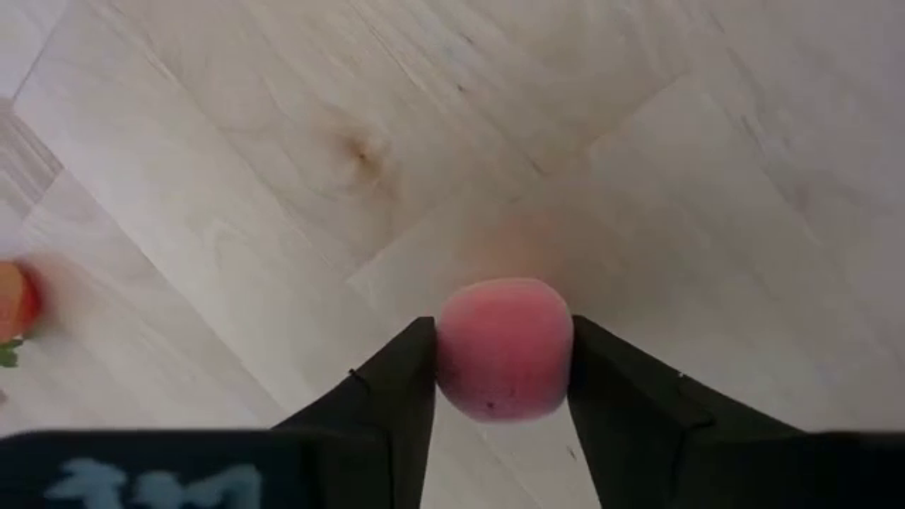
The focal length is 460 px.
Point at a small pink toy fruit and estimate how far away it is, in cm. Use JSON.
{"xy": [504, 340], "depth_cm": 9.1}
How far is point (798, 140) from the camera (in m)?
0.090
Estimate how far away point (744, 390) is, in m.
0.108
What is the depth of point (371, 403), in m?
0.065
